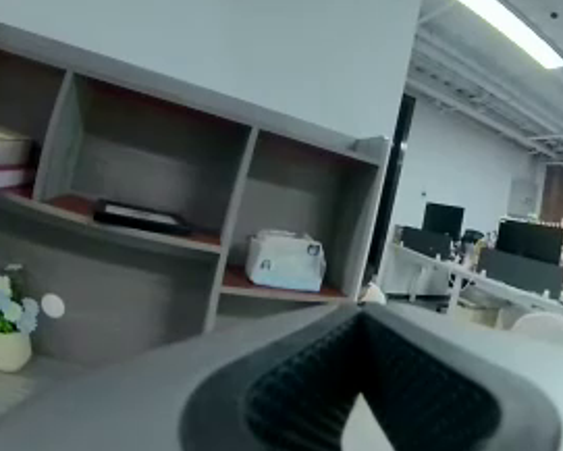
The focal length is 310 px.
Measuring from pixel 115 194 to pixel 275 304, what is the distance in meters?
0.38

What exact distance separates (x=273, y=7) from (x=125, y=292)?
2.084 feet

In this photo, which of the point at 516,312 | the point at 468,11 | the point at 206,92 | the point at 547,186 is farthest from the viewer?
the point at 547,186

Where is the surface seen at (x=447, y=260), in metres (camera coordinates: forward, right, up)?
(2.854, 1.614, -0.405)

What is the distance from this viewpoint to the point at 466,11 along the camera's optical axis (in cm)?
179.9

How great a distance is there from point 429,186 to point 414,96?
3.940 feet

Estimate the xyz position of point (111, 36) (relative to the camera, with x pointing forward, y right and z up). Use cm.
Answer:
(49.2, -32.9, 32.4)

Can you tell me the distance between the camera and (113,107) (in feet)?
1.75

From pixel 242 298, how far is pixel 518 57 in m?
3.20

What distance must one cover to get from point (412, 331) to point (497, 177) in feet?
16.56

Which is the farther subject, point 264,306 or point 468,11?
point 468,11

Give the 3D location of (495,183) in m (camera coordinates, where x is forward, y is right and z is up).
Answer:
(3.972, 3.180, 0.519)

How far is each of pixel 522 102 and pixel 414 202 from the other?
1867mm

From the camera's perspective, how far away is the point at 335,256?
2.192 ft

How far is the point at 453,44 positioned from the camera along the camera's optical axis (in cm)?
225.7

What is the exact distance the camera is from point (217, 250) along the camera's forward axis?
0.51 meters

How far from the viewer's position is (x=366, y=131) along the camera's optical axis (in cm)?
66.6

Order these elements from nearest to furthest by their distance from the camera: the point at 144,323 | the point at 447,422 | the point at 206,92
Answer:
the point at 447,422 → the point at 206,92 → the point at 144,323

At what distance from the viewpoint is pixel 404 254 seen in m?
3.47

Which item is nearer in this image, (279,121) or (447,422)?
(447,422)

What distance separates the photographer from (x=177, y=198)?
0.60 meters

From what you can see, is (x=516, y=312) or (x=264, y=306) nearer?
(x=264, y=306)

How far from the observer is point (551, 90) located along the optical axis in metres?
2.43
